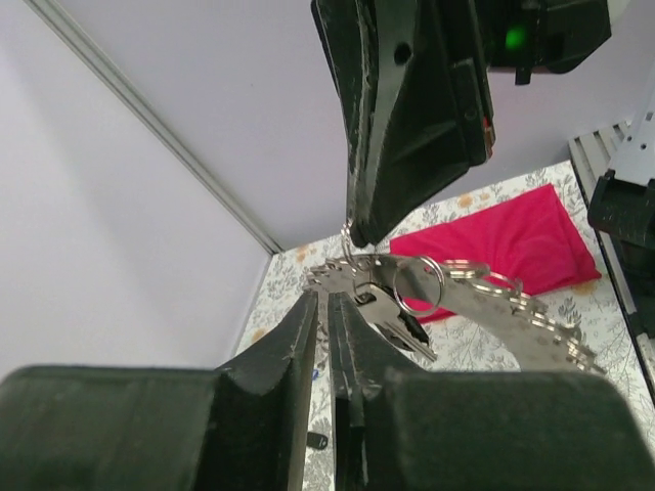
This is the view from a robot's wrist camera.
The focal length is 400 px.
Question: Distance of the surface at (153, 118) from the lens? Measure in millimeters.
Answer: 857 mm.

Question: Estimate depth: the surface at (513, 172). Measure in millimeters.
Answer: 804 mm.

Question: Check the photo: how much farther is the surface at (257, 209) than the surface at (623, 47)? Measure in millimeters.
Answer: 410 mm.

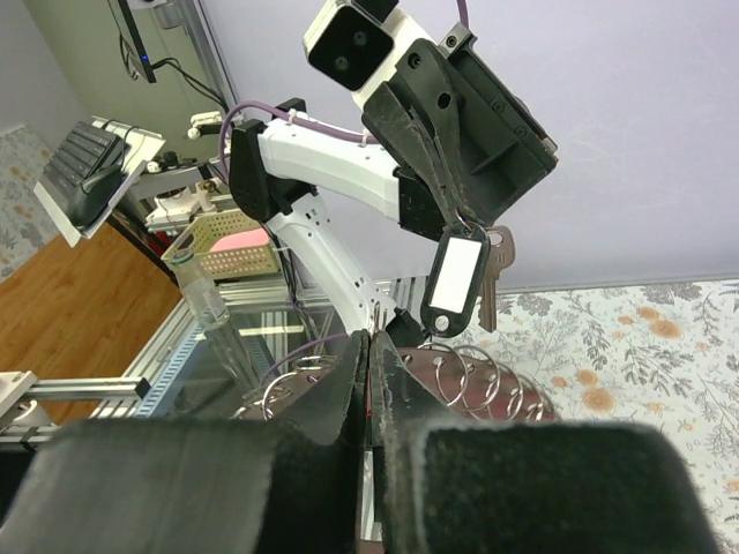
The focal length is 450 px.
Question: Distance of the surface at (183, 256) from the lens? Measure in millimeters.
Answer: 847 mm.

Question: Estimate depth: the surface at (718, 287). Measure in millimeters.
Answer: 728 mm.

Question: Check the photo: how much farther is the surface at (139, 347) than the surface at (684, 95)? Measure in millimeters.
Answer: 1525 mm.

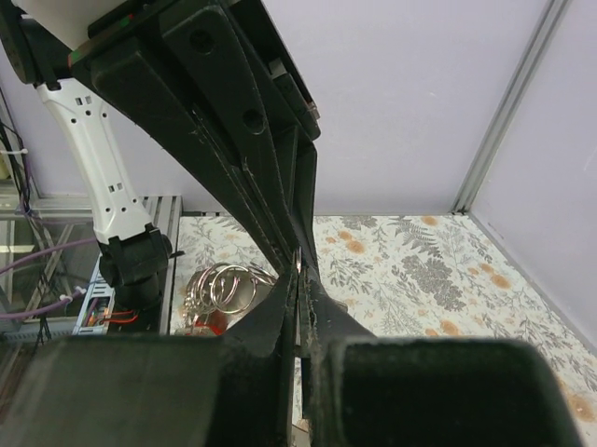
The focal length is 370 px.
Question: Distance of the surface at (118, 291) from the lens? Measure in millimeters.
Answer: 538 mm.

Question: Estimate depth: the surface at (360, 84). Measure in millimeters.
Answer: 745 mm.

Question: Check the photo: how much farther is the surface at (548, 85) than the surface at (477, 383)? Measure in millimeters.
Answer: 704 mm.

